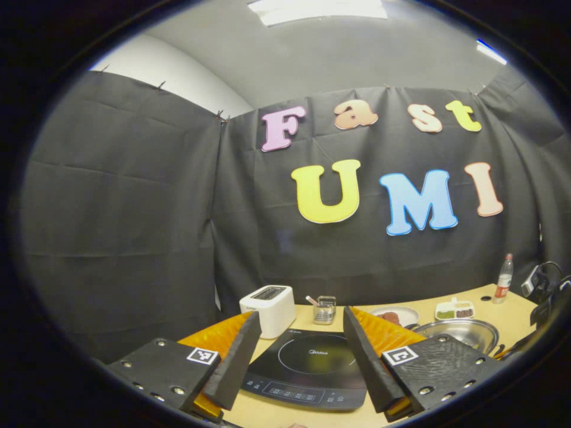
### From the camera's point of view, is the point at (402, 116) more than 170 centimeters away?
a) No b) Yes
a

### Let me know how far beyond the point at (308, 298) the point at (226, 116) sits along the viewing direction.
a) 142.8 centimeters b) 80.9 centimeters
b

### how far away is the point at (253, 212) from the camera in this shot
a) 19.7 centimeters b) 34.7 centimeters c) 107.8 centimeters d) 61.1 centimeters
c

